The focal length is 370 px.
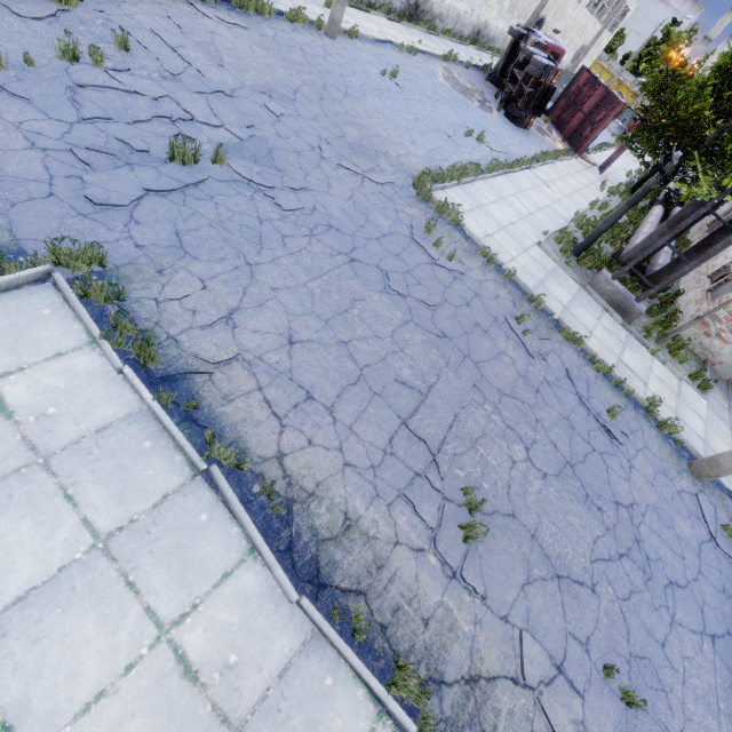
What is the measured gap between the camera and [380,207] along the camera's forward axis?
882cm

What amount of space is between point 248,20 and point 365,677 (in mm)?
16407

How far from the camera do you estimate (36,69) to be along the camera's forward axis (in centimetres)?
623

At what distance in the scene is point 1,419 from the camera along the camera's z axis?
3.52m

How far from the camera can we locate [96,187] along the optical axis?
17.7 feet

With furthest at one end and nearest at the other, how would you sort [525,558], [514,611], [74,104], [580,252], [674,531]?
[580,252] > [674,531] > [74,104] > [525,558] > [514,611]

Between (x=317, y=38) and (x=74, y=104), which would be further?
(x=317, y=38)

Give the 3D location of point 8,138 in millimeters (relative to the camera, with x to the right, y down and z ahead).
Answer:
(-5127, -3257, 5250)

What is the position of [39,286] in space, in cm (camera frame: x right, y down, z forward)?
(-387, -94, 434)

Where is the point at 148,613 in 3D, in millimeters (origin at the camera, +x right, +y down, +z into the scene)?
(-1929, 2192, 3240)

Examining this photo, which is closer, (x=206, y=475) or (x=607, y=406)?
(x=206, y=475)

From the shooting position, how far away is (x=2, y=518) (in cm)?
316

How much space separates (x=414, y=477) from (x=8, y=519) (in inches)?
169

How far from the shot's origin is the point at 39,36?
6.68 metres

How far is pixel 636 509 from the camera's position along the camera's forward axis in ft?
22.8

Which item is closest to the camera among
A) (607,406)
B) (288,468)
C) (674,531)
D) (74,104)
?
(288,468)

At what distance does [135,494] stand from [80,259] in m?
3.05

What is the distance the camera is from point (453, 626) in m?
4.33

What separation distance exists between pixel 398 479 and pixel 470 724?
8.53ft

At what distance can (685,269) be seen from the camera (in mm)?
10336

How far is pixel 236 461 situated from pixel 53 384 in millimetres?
2058

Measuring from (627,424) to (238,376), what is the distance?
8.48 metres
